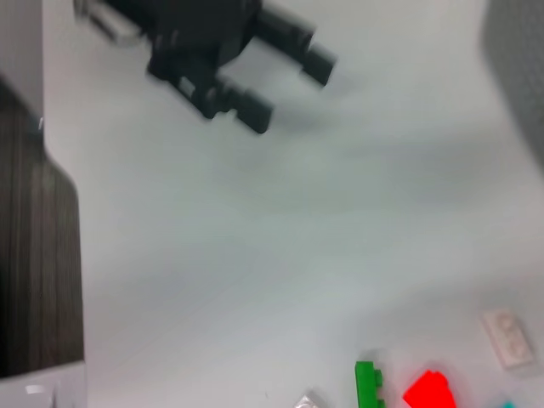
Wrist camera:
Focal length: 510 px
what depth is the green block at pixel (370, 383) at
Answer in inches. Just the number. 11.2
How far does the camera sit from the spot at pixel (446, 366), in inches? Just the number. 11.8
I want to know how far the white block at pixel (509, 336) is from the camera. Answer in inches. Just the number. 11.8
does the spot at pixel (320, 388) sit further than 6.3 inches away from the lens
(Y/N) Y.
